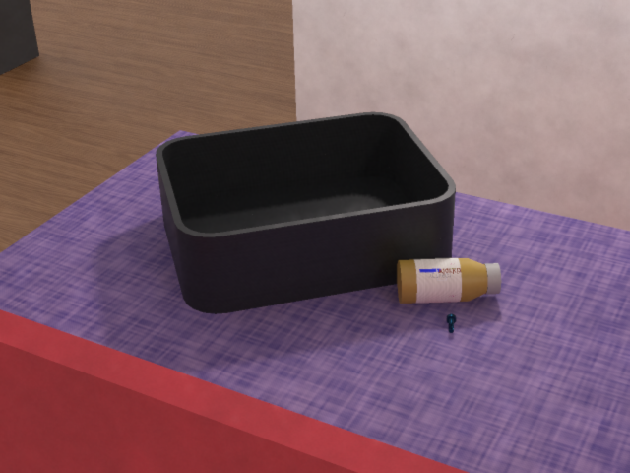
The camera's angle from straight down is 58°.
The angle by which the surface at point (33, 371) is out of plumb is 0°.
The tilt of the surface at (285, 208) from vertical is 90°.
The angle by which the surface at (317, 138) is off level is 90°.
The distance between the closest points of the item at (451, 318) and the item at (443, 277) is 19 mm.
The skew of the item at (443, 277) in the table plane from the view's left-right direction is 2°.
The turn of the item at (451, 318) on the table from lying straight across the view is 83°.
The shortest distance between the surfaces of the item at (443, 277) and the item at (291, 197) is 6 mm.
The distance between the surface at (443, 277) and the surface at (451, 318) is 40 mm.
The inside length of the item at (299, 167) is 270 mm.
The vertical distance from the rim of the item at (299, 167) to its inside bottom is 81 mm.
